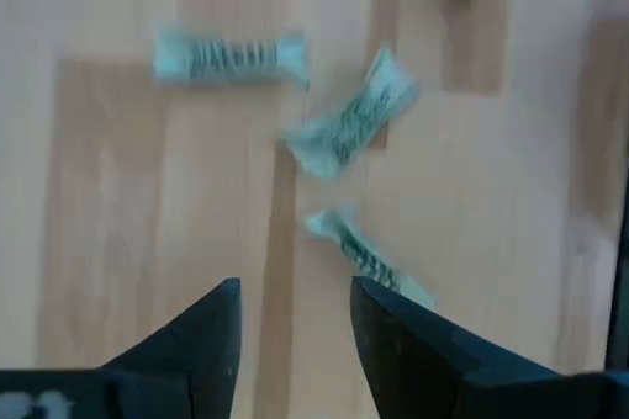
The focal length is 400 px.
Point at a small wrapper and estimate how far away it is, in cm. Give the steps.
Location: (196, 59)
Opposite edges: (154, 55), (305, 60)
Apparent size = √((305 − 154)² + (60 − 55)²) = 151 px
Physical size ≈ 5.7 cm
Depth = focal length × physical size / apparent size = 400 × 5.7 / 151 = 15.1 cm
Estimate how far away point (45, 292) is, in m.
0.161
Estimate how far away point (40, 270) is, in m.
0.161
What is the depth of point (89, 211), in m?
0.161
